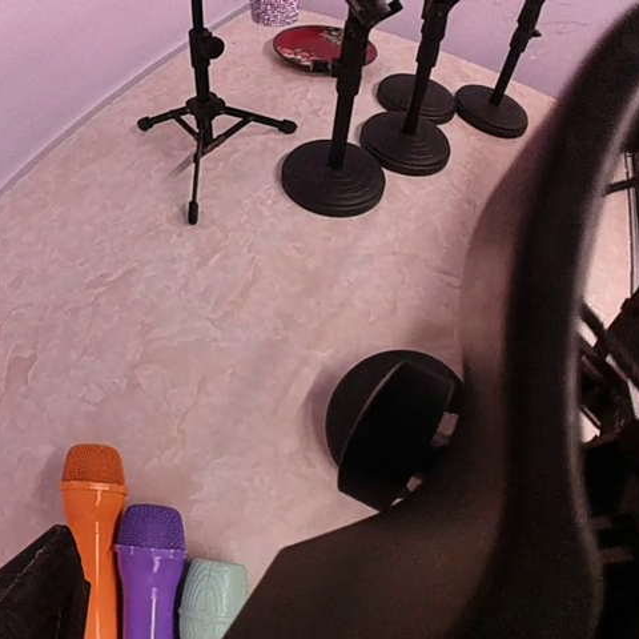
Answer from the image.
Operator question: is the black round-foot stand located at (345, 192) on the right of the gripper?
Yes
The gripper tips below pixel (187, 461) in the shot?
Yes.
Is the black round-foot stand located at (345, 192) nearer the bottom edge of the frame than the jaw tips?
No.
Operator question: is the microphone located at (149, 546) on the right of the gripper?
No
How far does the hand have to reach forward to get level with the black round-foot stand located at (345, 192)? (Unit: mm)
The black round-foot stand located at (345, 192): 413 mm.
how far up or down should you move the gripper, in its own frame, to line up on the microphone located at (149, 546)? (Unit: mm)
Move the gripper 155 mm down.
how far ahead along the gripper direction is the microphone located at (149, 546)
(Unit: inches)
4.5 in from the fingertips.
